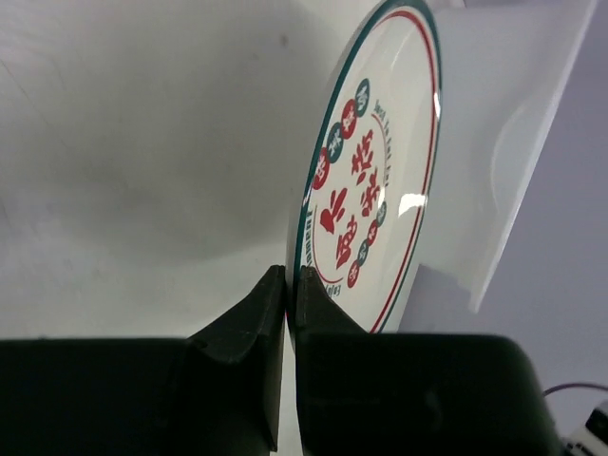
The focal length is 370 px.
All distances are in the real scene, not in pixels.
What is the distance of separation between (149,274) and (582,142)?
0.80 meters

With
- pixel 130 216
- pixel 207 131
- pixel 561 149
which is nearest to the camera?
pixel 130 216

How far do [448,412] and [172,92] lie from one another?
199mm

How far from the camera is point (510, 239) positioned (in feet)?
2.52

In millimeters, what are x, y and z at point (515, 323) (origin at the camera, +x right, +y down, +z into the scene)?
(445, 193, 785)

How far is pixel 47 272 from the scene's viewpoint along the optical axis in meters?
0.17

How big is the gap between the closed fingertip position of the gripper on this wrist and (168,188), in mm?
102

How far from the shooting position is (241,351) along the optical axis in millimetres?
65

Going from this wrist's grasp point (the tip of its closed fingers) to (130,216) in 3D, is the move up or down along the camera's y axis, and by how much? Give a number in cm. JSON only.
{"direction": "up", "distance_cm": 2.5}

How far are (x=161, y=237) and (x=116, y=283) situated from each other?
3.5cm

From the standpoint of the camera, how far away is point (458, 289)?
83.5 cm

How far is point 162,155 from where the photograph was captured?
0.652ft

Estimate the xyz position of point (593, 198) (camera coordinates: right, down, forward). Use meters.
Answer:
(0.540, -0.066, 0.691)

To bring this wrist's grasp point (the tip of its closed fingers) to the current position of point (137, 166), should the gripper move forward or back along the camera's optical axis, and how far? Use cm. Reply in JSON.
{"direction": "forward", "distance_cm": 3.9}

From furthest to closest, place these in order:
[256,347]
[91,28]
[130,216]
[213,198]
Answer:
[213,198] → [130,216] → [91,28] → [256,347]

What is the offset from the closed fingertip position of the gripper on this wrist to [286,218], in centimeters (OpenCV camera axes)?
(-1.2, -2.9, 17.2)

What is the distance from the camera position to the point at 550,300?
74.7 cm

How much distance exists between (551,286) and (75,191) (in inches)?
33.14

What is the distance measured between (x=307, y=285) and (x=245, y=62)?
0.545 feet

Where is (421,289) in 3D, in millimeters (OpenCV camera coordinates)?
(271, 133, 877)

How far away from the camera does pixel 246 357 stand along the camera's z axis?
6.1 centimetres

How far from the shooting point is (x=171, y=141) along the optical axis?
0.20 meters

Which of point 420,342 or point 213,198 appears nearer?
point 420,342

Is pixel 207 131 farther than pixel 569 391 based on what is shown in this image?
No

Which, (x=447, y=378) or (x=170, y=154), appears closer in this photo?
(x=447, y=378)

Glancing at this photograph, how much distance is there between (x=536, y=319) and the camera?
764 mm

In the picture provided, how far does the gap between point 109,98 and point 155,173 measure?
44 mm
